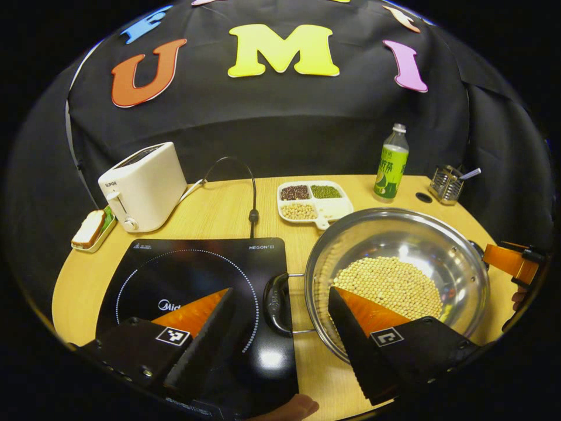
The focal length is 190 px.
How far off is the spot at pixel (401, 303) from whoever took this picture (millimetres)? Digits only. 173
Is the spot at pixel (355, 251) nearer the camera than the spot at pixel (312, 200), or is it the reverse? spot at pixel (355, 251)
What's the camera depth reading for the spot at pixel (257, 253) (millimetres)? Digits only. 243
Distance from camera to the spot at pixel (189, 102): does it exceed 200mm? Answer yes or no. Yes
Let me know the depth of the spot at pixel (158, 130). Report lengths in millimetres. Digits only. 462
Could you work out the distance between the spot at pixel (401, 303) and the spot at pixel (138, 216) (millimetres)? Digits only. 474
